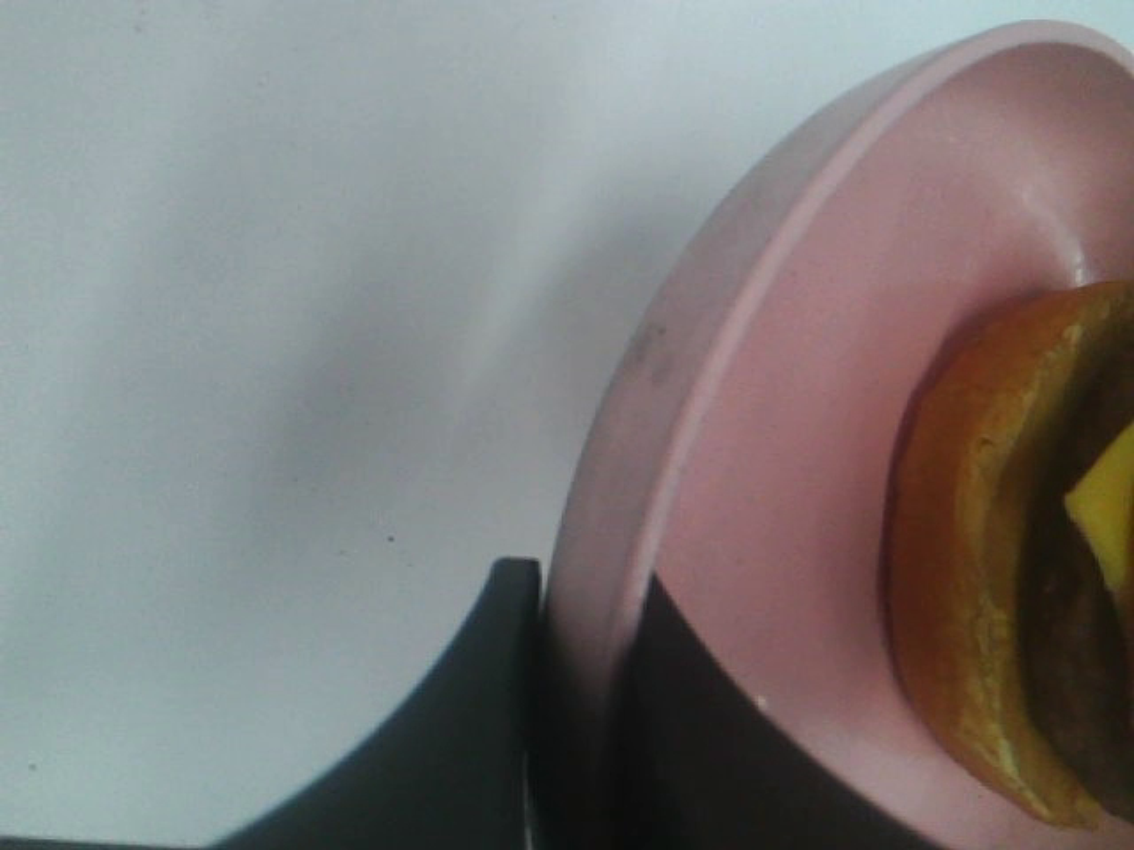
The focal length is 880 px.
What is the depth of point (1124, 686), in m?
0.127
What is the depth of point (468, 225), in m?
0.229
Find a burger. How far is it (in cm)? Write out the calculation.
Location: (1019, 567)
Endpoints: (1008, 310), (1008, 797)
Size in pixels = 797 - 310 = 487 px
Physical size ≈ 8.3 cm
Distance from the camera = focal length * physical size / size in pixels = 880 * 8.3 / 487 = 15.0 cm
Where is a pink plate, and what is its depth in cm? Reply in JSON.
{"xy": [762, 445], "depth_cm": 14.4}
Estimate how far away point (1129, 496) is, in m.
0.127
